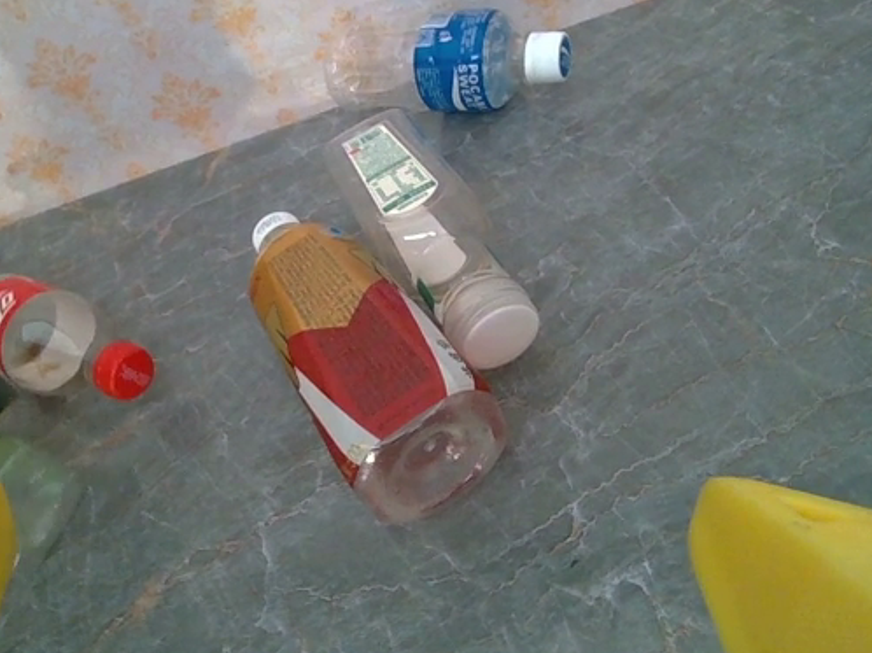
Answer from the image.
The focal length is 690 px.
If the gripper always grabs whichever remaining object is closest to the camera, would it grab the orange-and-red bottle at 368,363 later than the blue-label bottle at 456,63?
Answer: no
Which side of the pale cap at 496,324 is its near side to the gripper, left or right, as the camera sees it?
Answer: left
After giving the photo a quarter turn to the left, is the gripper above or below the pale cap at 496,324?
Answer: below
